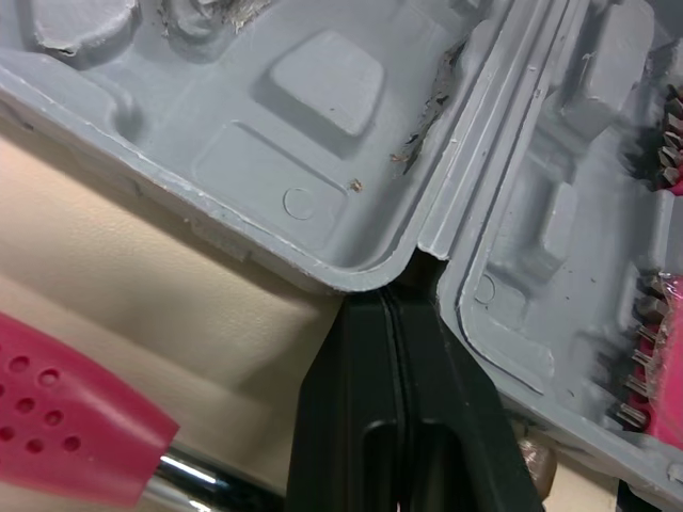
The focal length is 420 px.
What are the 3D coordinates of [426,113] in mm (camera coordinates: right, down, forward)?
(20, -39, 112)

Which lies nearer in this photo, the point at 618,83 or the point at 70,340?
the point at 70,340

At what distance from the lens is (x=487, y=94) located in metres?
0.105

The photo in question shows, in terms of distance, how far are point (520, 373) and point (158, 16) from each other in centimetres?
11.0

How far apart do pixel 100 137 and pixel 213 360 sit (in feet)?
0.150

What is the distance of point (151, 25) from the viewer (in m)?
0.091

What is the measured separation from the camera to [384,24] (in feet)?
0.393

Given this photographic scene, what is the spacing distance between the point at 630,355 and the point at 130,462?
12.4 centimetres

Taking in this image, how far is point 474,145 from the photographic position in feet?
0.321

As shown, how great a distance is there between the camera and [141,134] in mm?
86

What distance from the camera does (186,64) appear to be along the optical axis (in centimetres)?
9.3

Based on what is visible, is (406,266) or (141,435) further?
(406,266)

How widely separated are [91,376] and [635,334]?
0.134 meters

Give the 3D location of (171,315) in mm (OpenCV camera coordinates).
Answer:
(-36, 12, 83)

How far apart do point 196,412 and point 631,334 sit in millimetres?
116

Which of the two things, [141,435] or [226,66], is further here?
[226,66]

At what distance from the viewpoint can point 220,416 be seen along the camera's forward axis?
8.1cm

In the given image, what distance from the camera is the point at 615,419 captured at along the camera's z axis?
10.7 cm

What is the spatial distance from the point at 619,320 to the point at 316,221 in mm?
92

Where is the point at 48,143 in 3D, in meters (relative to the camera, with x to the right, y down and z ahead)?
(-0.059, -0.022, 0.079)

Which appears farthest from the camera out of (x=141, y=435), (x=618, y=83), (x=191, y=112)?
(x=618, y=83)

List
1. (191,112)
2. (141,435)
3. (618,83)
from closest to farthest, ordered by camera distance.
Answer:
1. (141,435)
2. (191,112)
3. (618,83)

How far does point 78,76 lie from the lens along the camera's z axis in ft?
0.249
